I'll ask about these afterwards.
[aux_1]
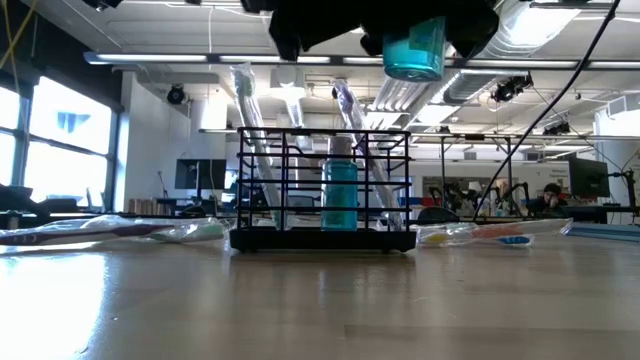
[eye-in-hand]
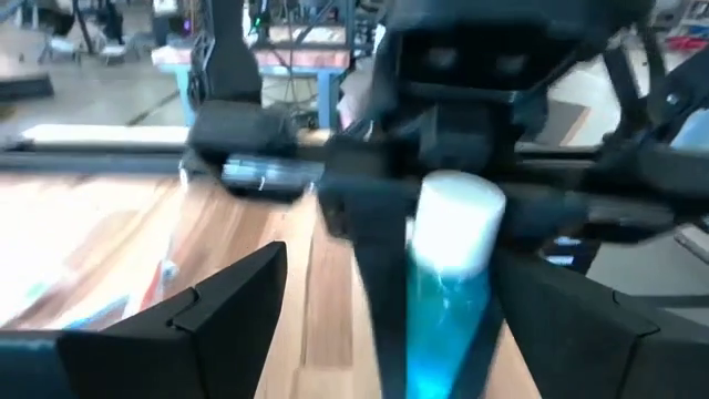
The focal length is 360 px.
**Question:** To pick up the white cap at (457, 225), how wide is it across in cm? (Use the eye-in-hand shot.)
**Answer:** 2.3 cm

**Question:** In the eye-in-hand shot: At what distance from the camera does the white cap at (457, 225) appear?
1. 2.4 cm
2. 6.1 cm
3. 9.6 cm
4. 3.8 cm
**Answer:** 3.

